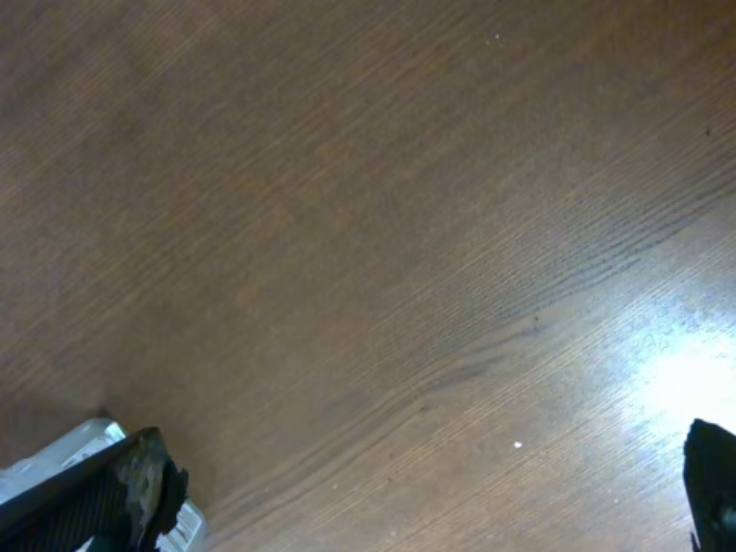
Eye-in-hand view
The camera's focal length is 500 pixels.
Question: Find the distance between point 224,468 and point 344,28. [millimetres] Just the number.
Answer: 302

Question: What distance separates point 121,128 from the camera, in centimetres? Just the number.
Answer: 32.2

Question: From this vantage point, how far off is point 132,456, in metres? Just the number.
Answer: 0.086

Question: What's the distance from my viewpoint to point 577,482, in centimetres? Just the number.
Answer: 34.3

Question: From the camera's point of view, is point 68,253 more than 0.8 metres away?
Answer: Nope

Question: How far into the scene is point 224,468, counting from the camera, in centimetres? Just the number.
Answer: 35.4

